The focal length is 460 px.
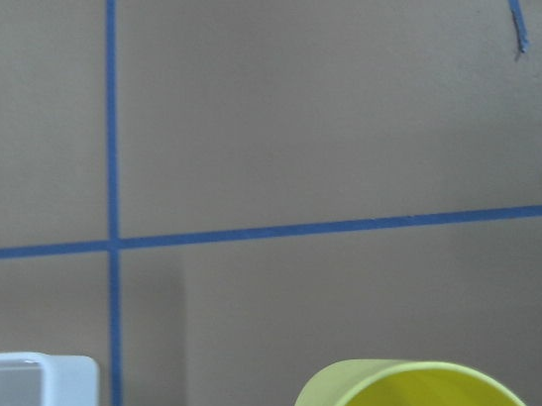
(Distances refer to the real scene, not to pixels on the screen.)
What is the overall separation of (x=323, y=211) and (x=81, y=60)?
26.6cm

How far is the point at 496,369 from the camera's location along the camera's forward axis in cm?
37.0

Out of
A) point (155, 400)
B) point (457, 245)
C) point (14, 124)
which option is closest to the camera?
point (155, 400)

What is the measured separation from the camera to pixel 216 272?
0.388 m

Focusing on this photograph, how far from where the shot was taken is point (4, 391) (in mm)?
365

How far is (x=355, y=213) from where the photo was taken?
0.400 meters

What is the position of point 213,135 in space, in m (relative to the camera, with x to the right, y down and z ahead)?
(-0.052, -0.061, 0.417)

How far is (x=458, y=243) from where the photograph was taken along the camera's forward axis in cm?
39.4

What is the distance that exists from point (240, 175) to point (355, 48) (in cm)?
16.3

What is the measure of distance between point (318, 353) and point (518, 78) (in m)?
0.308

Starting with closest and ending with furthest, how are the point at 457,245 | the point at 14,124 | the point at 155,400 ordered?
the point at 155,400 → the point at 457,245 → the point at 14,124

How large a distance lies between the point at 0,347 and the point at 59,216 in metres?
0.118

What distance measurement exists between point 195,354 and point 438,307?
8.03 inches

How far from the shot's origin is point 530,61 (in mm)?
433

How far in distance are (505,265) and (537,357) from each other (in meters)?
0.077

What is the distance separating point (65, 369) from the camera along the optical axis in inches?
13.23

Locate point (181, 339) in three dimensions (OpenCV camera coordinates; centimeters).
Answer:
(-7.3, 11.2, 37.6)

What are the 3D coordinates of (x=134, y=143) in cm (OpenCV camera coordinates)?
(-12.3, -5.4, 41.5)

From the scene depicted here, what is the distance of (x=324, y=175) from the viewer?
1.338 feet

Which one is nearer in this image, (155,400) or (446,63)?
(155,400)

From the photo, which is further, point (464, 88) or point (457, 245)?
point (464, 88)

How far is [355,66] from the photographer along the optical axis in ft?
1.417
